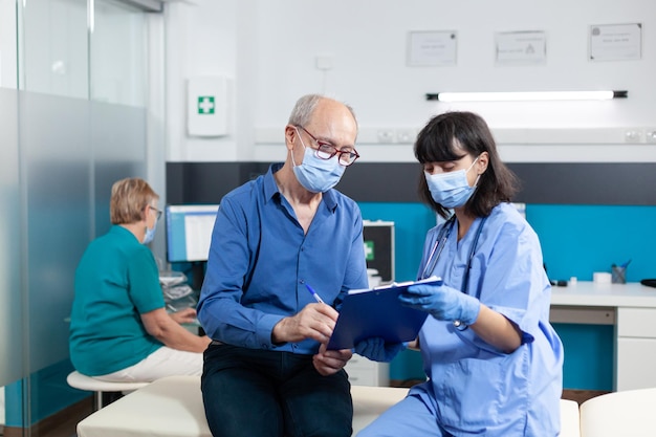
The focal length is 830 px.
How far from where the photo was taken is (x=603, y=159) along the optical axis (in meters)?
4.41

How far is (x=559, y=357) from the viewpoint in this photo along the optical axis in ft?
6.60

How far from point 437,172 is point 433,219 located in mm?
2502

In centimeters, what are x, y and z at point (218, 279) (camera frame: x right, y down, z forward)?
(-29, 16, 218)

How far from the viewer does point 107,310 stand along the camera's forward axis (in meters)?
3.25

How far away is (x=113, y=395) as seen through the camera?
3.50m

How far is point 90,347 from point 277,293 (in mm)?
1314

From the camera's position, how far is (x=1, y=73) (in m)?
3.21

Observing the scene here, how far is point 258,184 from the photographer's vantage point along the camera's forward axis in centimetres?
231

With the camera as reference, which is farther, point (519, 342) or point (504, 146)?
point (504, 146)

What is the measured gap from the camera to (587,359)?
448cm

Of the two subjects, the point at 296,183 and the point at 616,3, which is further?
the point at 616,3

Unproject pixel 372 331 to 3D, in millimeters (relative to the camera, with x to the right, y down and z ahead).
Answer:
(110, 279, 2059)

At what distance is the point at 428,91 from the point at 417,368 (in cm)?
156

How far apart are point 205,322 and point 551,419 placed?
2.95ft

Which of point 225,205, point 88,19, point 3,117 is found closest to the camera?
point 225,205

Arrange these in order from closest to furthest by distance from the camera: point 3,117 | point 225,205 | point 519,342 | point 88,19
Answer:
point 519,342 → point 225,205 → point 3,117 → point 88,19

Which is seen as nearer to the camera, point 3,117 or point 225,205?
point 225,205

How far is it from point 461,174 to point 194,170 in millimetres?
2738

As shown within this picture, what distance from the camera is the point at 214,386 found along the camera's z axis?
215 centimetres

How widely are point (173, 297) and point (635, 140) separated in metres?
2.48

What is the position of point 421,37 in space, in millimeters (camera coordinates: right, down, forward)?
(518, -1000, 4605)

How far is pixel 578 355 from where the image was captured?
449cm
